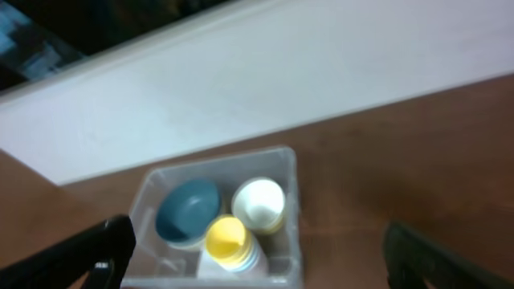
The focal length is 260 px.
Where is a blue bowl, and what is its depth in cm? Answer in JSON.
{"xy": [189, 208], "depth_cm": 65.4}
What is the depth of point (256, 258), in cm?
46.9
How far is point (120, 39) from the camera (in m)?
0.668
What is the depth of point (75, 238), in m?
0.077
